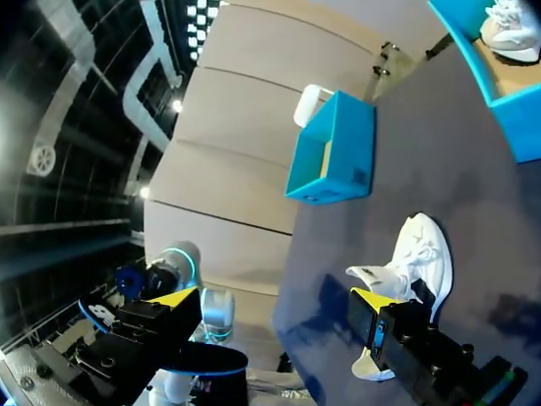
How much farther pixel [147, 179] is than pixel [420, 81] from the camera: 4.9 m.
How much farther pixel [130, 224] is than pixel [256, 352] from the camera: 3.2 m.
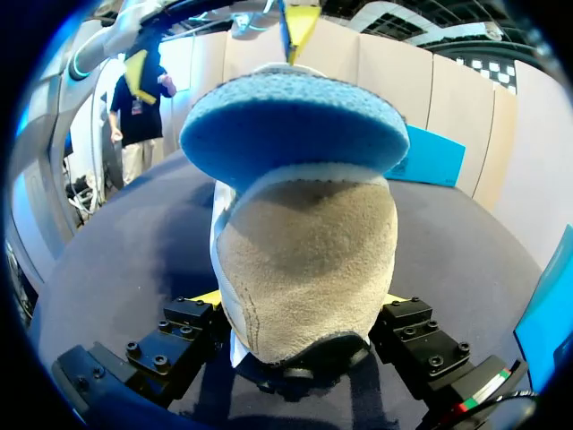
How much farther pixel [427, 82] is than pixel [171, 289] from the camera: 1.1 m.
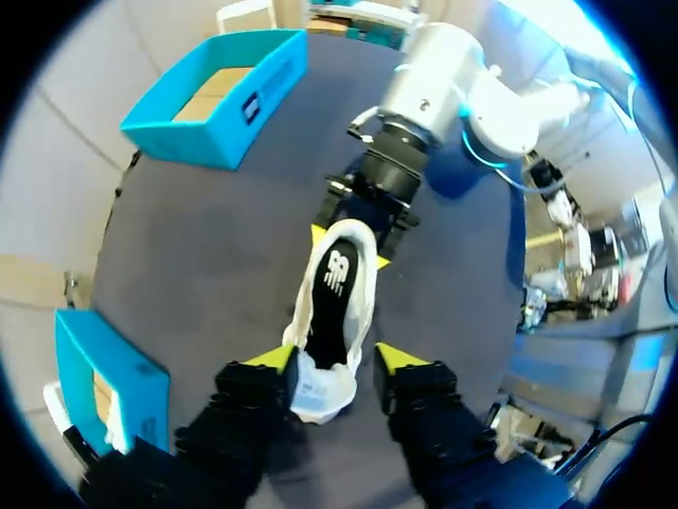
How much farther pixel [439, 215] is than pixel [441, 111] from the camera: 0.2 m.
